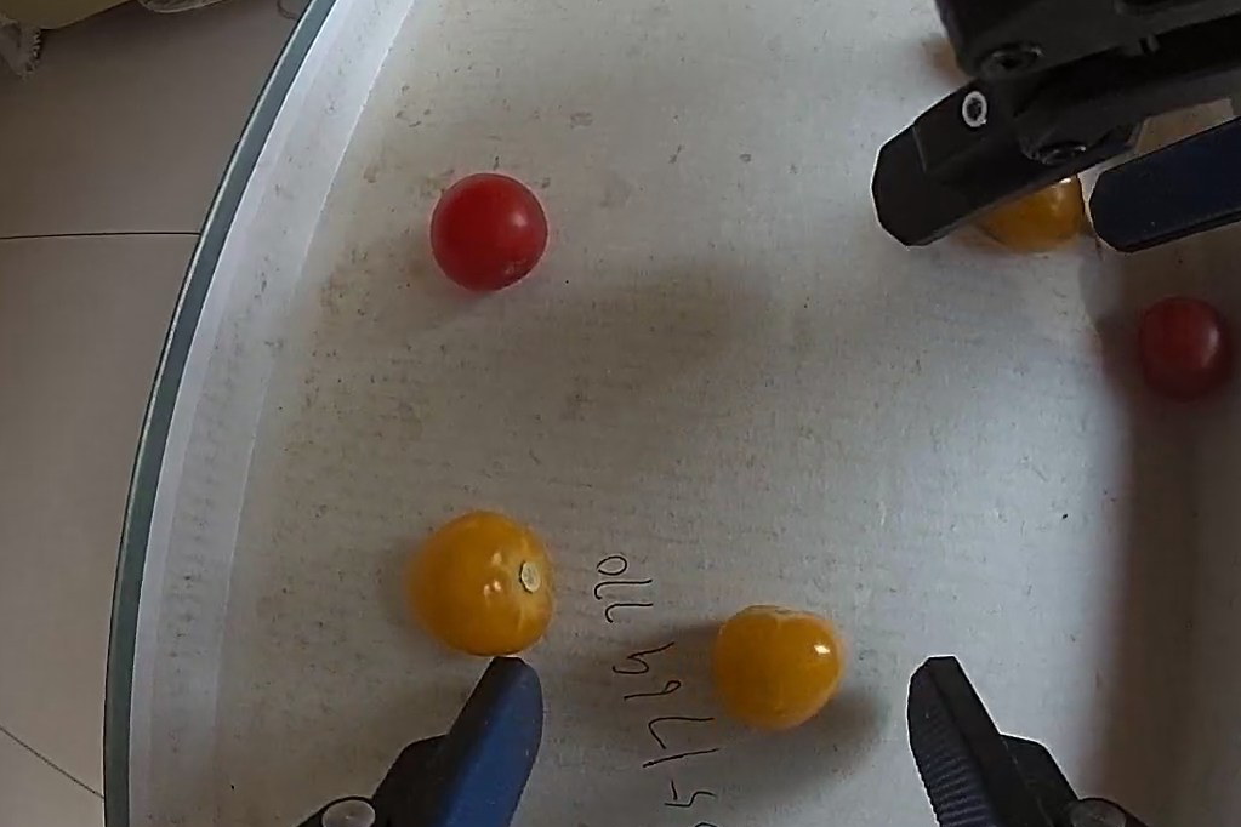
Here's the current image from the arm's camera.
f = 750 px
**How long would a straight line from the white tray at <718, 15> to the yellow tomato at <775, 666> be, in cm? Answer in a sentence.**
It comes to 14.9 centimetres.

**What would you say the width of the yellow tomato at <775, 666> is, in cm? Tell me briefly.**
roughly 2.1 centimetres

**Report the depth value at the red tomato at <1182, 344>. (in cm) Tell me briefly.**
Roughly 13.1 centimetres from the viewpoint.

